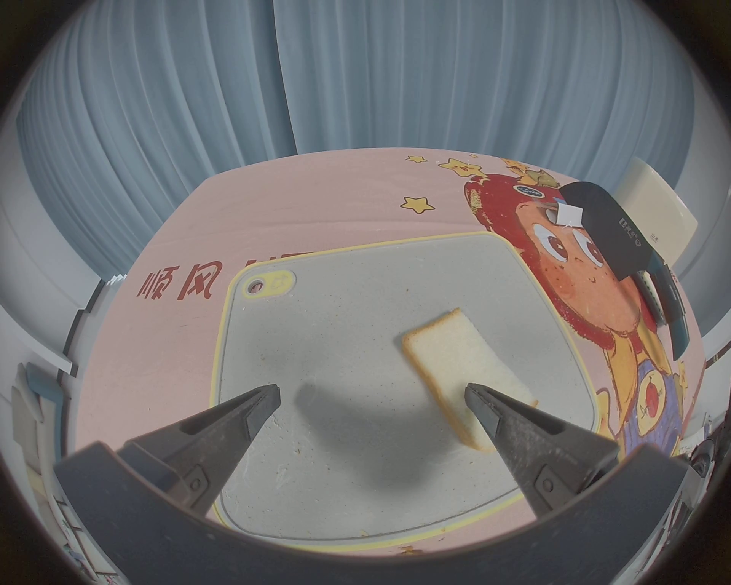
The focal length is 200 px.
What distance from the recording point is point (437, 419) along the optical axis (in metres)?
0.092

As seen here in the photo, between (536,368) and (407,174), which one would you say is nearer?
(536,368)

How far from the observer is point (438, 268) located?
0.153 m

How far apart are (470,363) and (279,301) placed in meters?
0.132

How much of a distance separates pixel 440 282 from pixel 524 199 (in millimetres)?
243

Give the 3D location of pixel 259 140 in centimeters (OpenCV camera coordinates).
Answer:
(-45.9, -65.6, 66.2)

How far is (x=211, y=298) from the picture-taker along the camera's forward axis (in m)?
0.150

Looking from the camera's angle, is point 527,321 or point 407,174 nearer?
point 527,321

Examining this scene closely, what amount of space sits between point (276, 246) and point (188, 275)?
0.107 m

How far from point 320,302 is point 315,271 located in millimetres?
31

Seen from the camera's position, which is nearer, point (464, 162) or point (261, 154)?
point (464, 162)

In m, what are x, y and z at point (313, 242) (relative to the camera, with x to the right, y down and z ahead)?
(-0.050, -0.047, 0.181)

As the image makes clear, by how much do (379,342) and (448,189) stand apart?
0.232 metres

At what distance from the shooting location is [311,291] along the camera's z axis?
0.145 metres

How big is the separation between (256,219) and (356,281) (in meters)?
0.163

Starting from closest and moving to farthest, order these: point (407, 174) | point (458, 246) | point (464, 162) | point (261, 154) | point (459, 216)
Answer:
point (458, 246) → point (459, 216) → point (407, 174) → point (464, 162) → point (261, 154)

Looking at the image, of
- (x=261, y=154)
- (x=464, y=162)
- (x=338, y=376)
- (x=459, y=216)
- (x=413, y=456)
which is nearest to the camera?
(x=413, y=456)

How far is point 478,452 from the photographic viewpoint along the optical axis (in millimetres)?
79

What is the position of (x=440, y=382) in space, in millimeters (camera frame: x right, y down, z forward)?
(39, 48, 96)

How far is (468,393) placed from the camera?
0.283ft

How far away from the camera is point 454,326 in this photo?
112 mm

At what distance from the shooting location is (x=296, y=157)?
34.7 cm

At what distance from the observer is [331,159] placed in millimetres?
323
